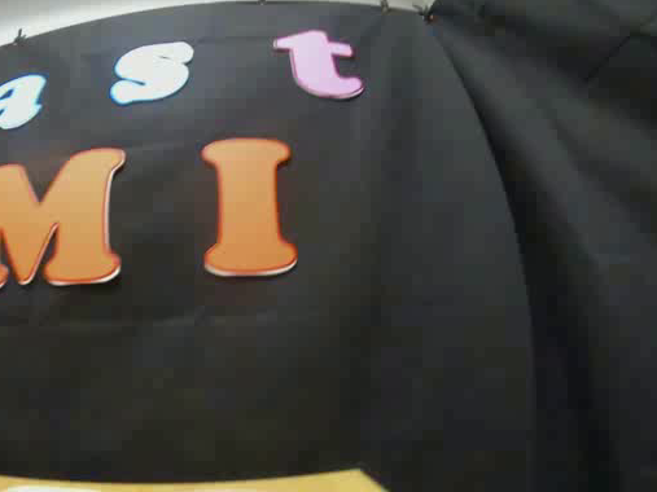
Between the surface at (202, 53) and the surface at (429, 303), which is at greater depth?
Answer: the surface at (202, 53)
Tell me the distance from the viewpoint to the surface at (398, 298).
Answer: ~78.2 cm
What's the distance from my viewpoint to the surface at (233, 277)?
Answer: ~74.4 cm
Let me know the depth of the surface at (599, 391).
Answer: ~58.7 cm
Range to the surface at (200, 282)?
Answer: ~73.1 cm
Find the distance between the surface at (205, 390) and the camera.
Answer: ~66.8 cm
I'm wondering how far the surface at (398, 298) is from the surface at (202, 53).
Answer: ~80.9 cm
